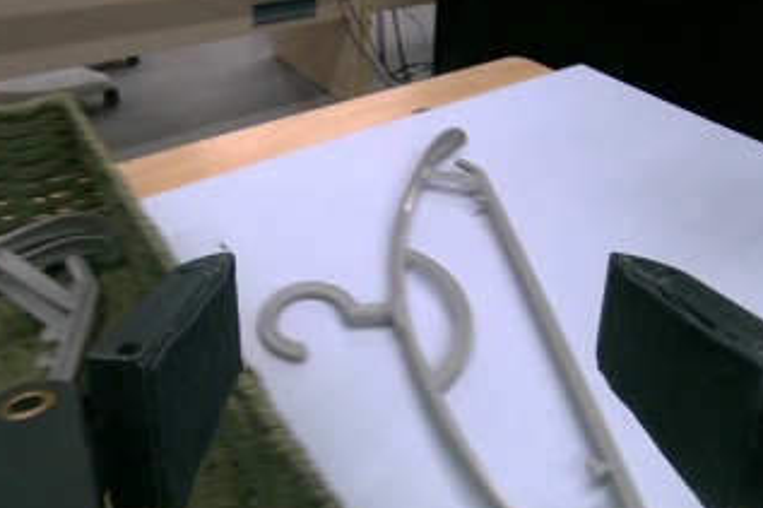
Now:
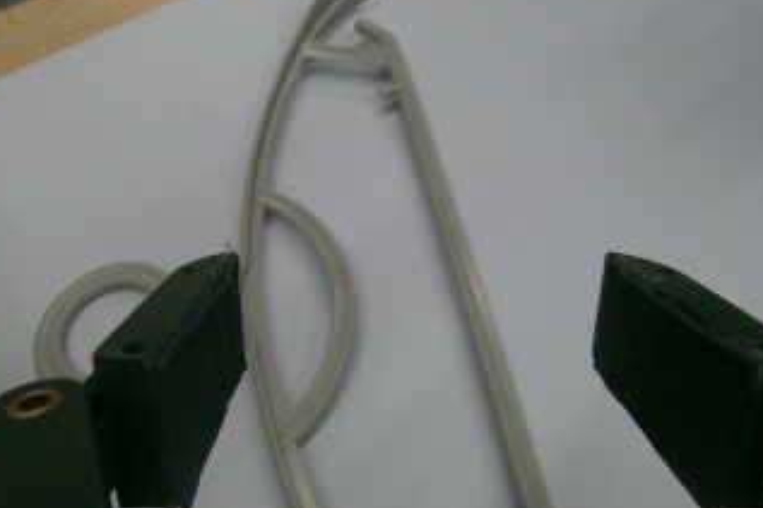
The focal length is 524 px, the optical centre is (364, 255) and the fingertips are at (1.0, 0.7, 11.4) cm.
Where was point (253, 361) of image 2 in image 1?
[404, 345]
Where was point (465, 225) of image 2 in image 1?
[539, 281]
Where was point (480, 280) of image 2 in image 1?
[551, 310]
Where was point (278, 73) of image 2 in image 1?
[407, 183]
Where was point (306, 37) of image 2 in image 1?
[424, 165]
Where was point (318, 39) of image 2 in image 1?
[432, 167]
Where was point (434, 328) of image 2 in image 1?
[523, 338]
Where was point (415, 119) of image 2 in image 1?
[501, 217]
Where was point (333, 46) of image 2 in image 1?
[442, 172]
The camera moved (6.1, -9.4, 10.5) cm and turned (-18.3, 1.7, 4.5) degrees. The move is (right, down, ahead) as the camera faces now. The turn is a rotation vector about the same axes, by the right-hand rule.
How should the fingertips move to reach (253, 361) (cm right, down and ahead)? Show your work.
In image 1: (404, 345)
Lens distortion: small
Without the rotation = (404, 345) rotated by (18.3, -1.7, -4.5) degrees = (388, 174)
Parallax in y = 174 - 361 = -187 px
Pixels from centre = 174 - 255 = -81 px
Depth = (focal length * move down - pixels from centre * move ahead) / parallax = (524 * (-9.4) - (-81) * 10.5) / (-187) = (-4925.6 - (-850.5)) / (-187) = -4075.1 / (-187) = 21.8 cm
Right of the camera = (x - centre x) * depth / focal length = (253 - 364) * 21.8 / 524 = -4.6 cm
Down from the camera = (y - centre y) * depth / focal length = (361 - 255) * 21.8 / 524 = 4.4 cm
From the fingertips = (right, down, depth) - fingertips = (-4.6, 4.4, 21.8) - (1.0, 0.7, 11.4) = (-5.6, 3.7, 10.4) cm
Between the fingers? no
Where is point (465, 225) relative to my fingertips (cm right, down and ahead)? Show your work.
In image 1: (539, 281)
Lens distortion: small
Without the rotation = (539, 281) rotated by (18.3, -1.7, -4.5) degrees = (523, 97)
Parallax in y = 97 - 225 = -128 px
Pixels from centre = 97 - 255 = -158 px
Depth = (focal length * move down - pixels from centre * move ahead) / parallax = (524 * (-9.4) - (-158) * 10.5) / (-128) = (-4925.6 - (-1659)) / (-128) = -3266.6 / (-128) = 25.5 cm
Right of the camera = (x - centre x) * depth / focal length = (465 - 364) * 25.5 / 524 = 4.9 cm
Down from the camera = (y - centre y) * depth / focal length = (225 - 255) * 25.5 / 524 = -1.5 cm
From the fingertips = (right, down, depth) - fingertips = (4.9, -1.5, 25.5) - (1.0, 0.7, 11.4) = (3.9, -2.2, 14.1) cm
Between the fingers? no
